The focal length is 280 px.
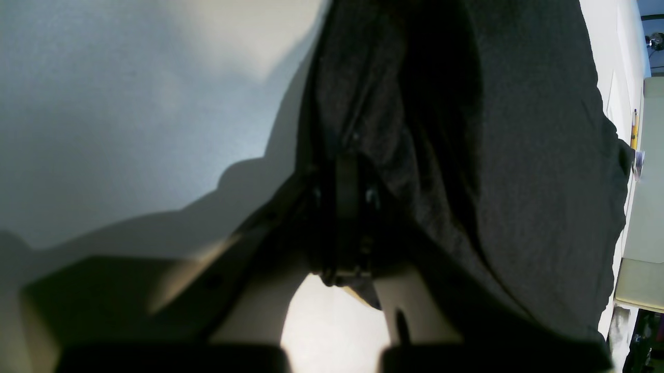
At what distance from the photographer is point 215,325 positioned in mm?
53

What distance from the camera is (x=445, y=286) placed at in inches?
2.50

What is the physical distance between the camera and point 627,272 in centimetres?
55.1

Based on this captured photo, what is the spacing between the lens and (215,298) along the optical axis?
0.06 m
